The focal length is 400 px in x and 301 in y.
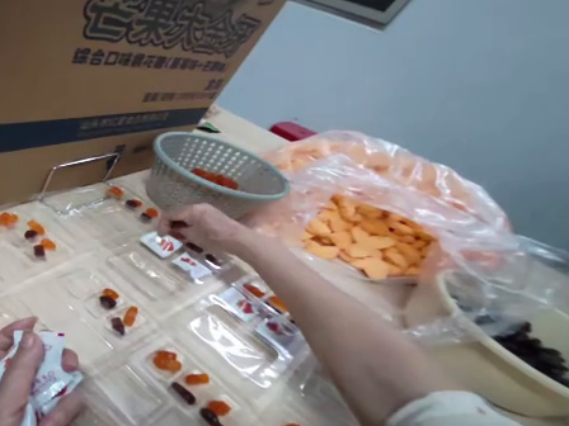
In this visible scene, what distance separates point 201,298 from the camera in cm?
48.6

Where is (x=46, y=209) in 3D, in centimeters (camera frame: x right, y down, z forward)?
(-30.6, -0.9, 47.2)

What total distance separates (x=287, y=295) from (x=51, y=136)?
33.1cm

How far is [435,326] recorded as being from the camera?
55.9 centimetres

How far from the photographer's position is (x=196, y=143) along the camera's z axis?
29.37 inches

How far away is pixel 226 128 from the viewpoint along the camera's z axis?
3.982ft

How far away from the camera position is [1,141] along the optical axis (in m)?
0.328

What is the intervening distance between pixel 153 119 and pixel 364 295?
479 mm

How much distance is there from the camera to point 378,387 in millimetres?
331

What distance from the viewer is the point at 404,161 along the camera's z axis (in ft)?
2.813

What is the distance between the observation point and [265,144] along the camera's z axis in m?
1.183

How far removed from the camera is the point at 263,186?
75.0 centimetres

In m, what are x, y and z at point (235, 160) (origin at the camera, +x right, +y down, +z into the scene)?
(-0.086, -0.129, 0.760)

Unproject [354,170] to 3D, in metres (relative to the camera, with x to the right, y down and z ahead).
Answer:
(0.092, -0.085, 0.703)

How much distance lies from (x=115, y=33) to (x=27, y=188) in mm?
256
